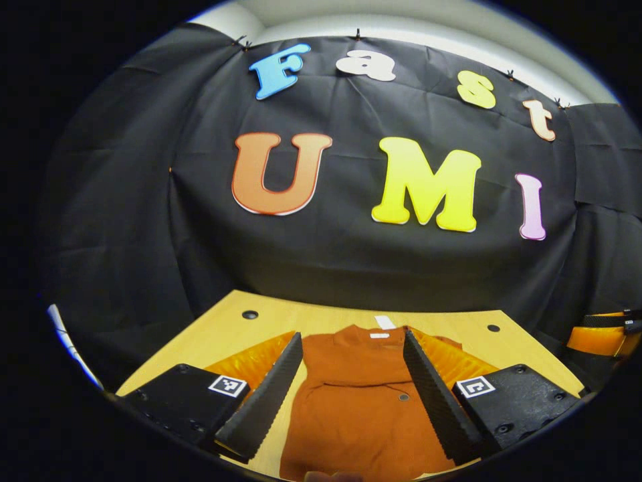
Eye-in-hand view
1. Range to the spot at pixel (332, 153)?
57.9 centimetres or so.
2. the camera and the spot at pixel (271, 186) more than 100 centimetres apart? Yes or no?
no
3. which one closer to camera, the spot at pixel (210, 199) or the spot at pixel (309, 372)?
It looks like the spot at pixel (309, 372) is nearer.
4. So how far away from us is the spot at pixel (322, 250) in this picture?
Its depth is about 64.1 centimetres.
